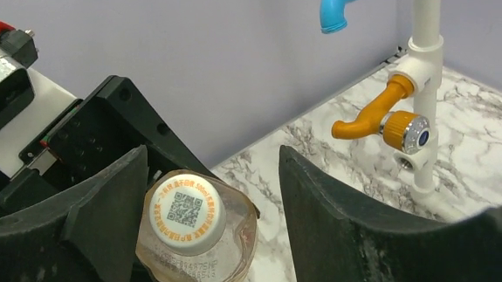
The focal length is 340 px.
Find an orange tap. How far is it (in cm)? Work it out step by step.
Pixel: (400, 87)
Edges: (343, 138), (411, 83)
Size in pixels = sqrt((411 - 343)^2 + (138 - 83)^2) = 87 px
Physical size ≈ 9.5 cm
Distance from the camera = focal length * physical size / size in pixels = 340 * 9.5 / 87 = 37.1 cm
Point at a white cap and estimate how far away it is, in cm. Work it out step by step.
Pixel: (186, 208)
Edges: (159, 185), (215, 242)
Size in pixels = sqrt((215 - 159)^2 + (242 - 185)^2) = 80 px
Physical size ≈ 3.1 cm
Distance from the camera = focal length * physical size / size in pixels = 340 * 3.1 / 80 = 13.2 cm
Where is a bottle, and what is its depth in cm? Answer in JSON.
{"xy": [198, 230], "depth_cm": 13.1}
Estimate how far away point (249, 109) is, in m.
0.768
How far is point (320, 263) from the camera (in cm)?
7.4
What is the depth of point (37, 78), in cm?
19.7
